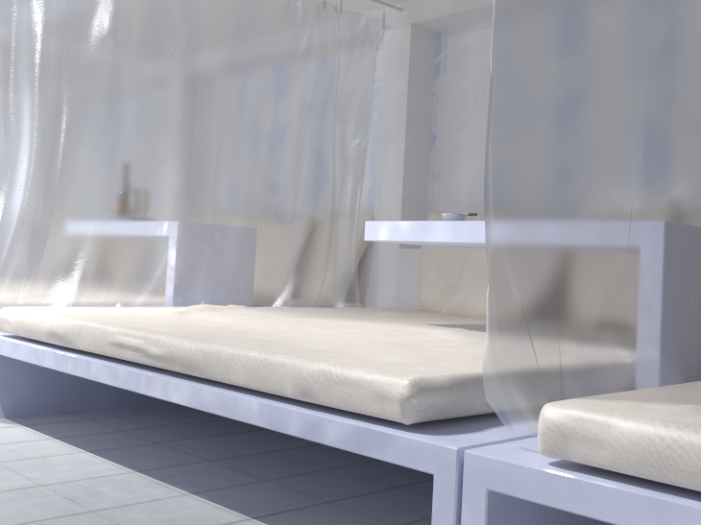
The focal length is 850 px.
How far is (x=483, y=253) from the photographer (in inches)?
148

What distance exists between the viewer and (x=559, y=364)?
158cm

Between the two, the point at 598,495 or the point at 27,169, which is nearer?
the point at 598,495

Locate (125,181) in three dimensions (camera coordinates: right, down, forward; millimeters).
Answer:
(-893, -322, 3433)

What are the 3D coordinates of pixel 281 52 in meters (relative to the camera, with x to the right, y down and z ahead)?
(-0.32, -0.97, 3.92)

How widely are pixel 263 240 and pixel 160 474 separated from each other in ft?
5.35

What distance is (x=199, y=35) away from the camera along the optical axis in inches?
141

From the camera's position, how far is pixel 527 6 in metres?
1.55

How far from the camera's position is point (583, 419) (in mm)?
1299

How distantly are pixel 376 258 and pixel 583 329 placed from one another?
279 cm

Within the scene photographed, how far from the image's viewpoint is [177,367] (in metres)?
2.13

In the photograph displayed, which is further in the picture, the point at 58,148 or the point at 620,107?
the point at 58,148

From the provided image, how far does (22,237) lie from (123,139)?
0.55m

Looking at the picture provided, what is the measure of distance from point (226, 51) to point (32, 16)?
88 cm

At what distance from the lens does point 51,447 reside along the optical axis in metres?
2.68

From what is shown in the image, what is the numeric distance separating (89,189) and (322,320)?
1076 millimetres

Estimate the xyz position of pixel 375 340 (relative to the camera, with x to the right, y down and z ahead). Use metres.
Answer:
(0.07, 0.20, 2.19)

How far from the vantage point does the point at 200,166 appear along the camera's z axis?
365cm

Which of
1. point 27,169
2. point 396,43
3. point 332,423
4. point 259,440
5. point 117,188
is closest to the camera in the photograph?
point 332,423

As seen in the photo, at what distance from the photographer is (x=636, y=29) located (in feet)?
6.01

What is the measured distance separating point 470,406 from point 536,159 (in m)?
0.50

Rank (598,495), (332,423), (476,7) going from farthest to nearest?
(476,7), (332,423), (598,495)

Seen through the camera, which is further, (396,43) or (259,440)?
(396,43)
